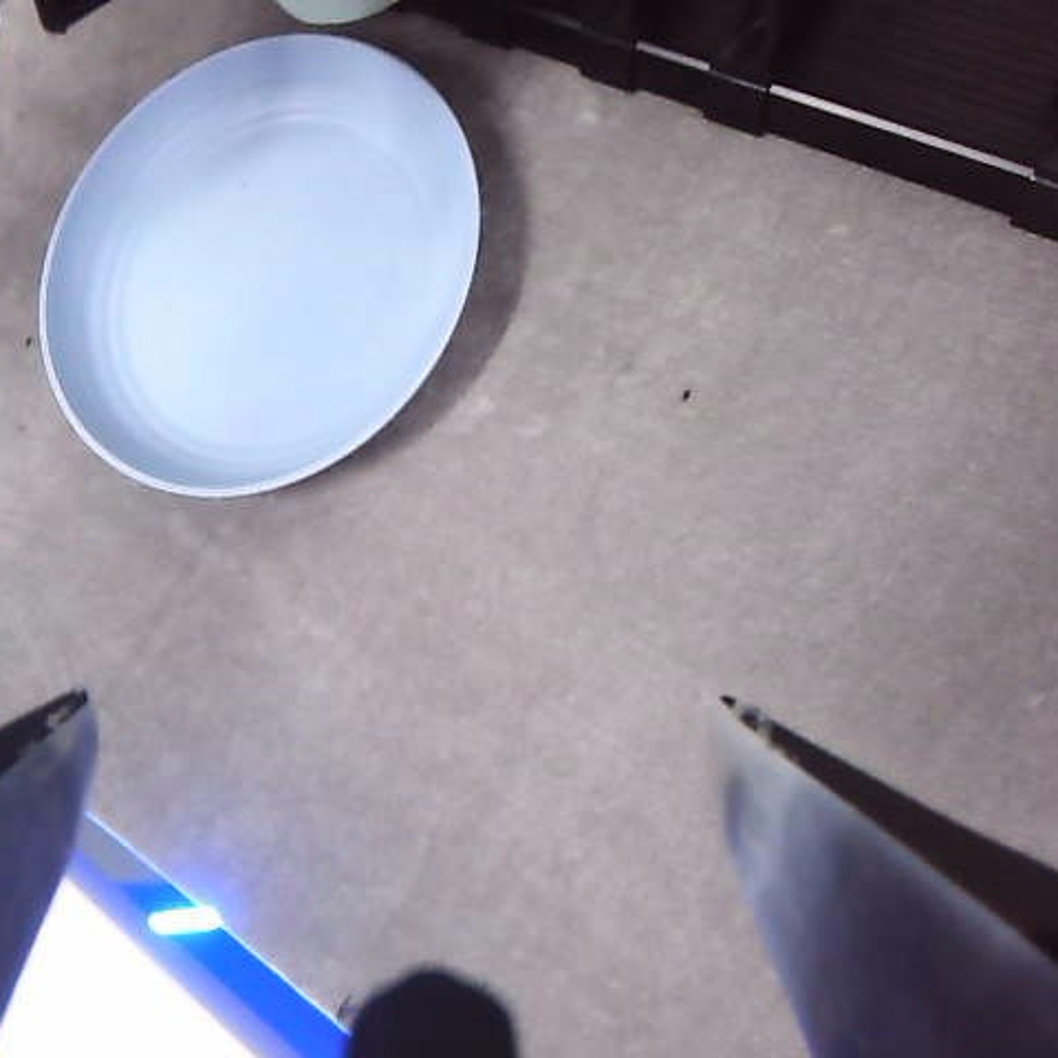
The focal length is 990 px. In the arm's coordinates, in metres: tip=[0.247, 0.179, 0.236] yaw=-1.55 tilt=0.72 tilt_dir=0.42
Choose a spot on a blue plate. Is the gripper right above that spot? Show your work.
Blue plate: pixel (265, 263)
Where the gripper would land: (624, 782)
Error right in the image ~ -0.141 m
Error up in the image ~ 0.216 m
Image right, in the arm's axes = (cos(yaw), sin(yaw)) = (cos(-1.55), sin(-1.55)) = (0.021, -1.000)
Image up, in the arm's axes = (-sin(yaw), cos(yaw)) = (1.000, 0.021)
Move = error right * image right + error up * image up = -0.141 * (0.021, -1.000) + 0.216 * (1.000, 0.021) = (0.213, 0.146) m
Goal = tip + move = (0.247, 0.179) + (0.213, 0.146) = (0.460, 0.325) m
Distance to move = sqrt(0.213**2 + 0.146**2) = 0.258 m
Lined up (within 0.02 m)? 0.258 >= 0.02, so no
